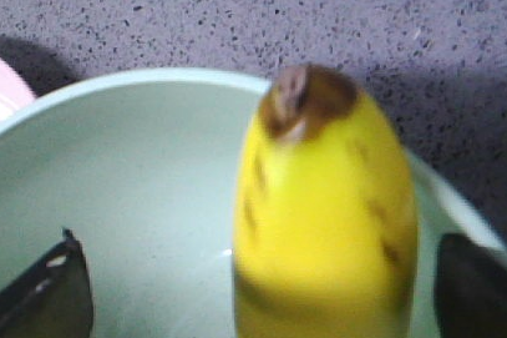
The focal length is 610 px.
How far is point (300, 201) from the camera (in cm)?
10.5
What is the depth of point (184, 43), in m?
0.266
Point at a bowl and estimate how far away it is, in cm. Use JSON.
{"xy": [123, 159], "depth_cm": 18.5}
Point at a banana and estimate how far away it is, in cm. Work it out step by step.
Position in the image: (325, 232)
Edges: (233, 242), (413, 288)
Apparent span = sqrt((413 - 233)^2 + (288 - 242)^2) = 186 px
True span: about 3.4 cm
Depth = focal length * true span / apparent span = 610 * 3.4 / 186 = 11.2 cm
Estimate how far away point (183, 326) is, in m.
0.216
